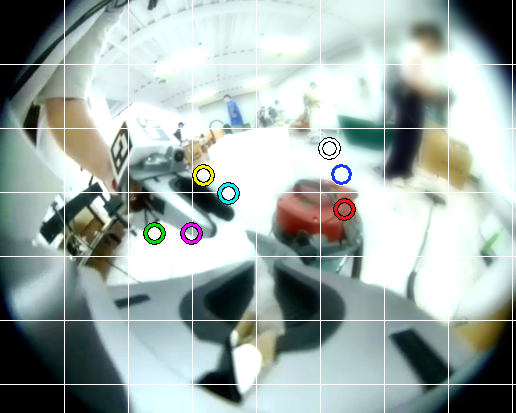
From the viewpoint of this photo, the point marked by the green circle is 1.05 metres away.
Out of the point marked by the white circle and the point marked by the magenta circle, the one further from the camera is the point marked by the white circle.
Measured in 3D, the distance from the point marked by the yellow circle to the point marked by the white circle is 2.53 metres.
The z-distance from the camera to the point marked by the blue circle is 1.18 metres.
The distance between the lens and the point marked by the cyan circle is 1.10 metres.
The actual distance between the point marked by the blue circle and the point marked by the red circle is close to 1.17 metres.
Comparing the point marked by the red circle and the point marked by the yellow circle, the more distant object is the point marked by the yellow circle.
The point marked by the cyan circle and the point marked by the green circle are 0.96 metres apart.
